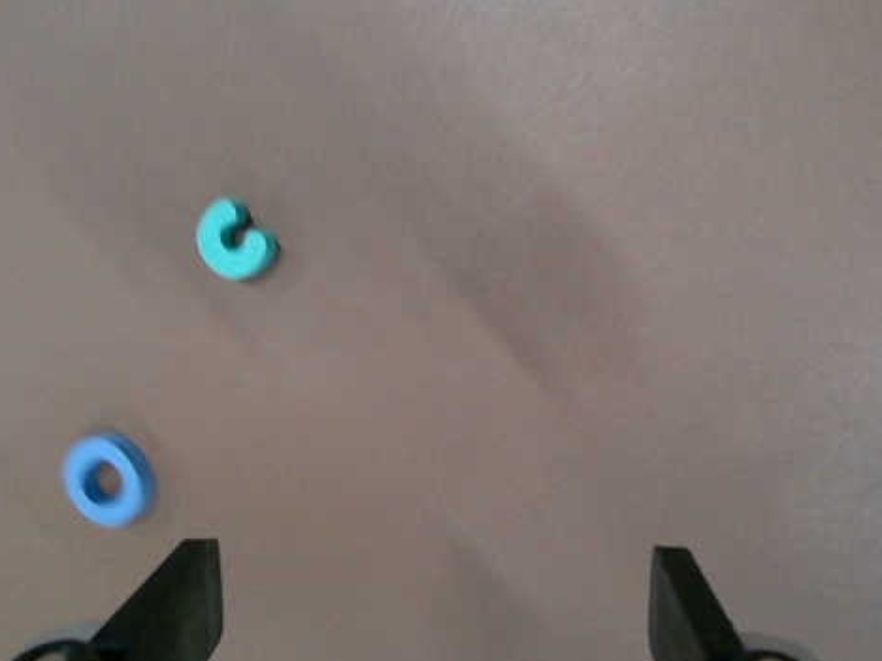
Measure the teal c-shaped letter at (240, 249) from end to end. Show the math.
Actual size ≈ 2.8 cm
Edge pixels: (203, 212), (263, 272)
Apparent size = √((263 - 203)² + (272 - 212)²) = 85 px
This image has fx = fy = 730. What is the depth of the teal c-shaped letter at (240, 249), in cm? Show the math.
Distance = focal length · actual size / apparent size = 730 · 2.8 / 85 = 24.0 cm
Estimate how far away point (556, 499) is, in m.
0.233
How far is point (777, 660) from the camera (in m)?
0.106
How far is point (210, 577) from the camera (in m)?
0.147
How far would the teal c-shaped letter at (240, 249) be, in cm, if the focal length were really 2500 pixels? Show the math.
Distance = focal length · actual size / apparent size = 2500 · 2.8 / 85 = 82.4 cm
